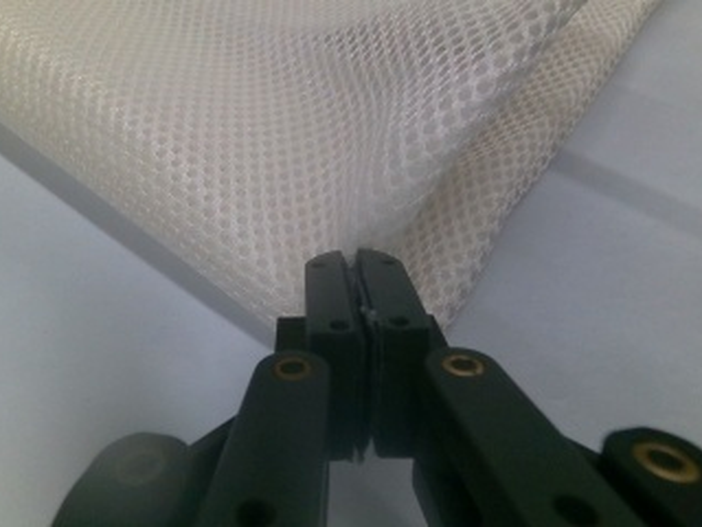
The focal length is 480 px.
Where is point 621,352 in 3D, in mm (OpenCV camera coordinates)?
(69, 23, 129)

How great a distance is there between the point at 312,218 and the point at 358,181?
1.6 cm

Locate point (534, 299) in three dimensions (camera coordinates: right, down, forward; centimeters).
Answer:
(5.0, 1.0, 13.5)

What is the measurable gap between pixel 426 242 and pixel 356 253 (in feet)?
0.070

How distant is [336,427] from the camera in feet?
0.259

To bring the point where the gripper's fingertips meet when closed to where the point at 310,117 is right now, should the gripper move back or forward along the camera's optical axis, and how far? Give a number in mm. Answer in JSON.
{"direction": "forward", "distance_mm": 49}

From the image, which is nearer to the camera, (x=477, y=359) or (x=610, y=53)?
(x=477, y=359)

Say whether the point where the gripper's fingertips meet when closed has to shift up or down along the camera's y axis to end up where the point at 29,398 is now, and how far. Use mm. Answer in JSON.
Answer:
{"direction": "down", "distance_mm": 29}

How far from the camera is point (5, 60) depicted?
0.163m

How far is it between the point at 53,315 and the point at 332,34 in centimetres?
14.2

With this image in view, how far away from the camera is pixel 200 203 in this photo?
0.404 ft

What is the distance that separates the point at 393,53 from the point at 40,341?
0.142 meters

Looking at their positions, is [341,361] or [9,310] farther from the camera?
[9,310]

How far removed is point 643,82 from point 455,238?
0.115 metres

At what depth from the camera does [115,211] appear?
156 mm

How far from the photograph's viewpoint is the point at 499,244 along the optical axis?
0.441 ft

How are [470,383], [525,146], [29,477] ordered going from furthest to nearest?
1. [525,146]
2. [29,477]
3. [470,383]

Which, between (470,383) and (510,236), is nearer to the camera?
(470,383)

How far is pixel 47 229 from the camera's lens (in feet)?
0.493

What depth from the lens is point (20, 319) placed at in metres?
0.131

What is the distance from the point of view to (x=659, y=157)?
16.2 centimetres

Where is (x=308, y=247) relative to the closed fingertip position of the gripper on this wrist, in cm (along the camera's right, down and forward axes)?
(-1.0, -1.1, 0.8)

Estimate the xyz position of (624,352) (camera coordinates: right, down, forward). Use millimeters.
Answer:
(70, 23, 129)

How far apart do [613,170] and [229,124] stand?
0.125 m

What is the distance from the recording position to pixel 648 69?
0.616ft

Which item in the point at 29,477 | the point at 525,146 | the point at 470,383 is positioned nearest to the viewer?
the point at 470,383

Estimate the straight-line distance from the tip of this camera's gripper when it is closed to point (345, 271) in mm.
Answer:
9
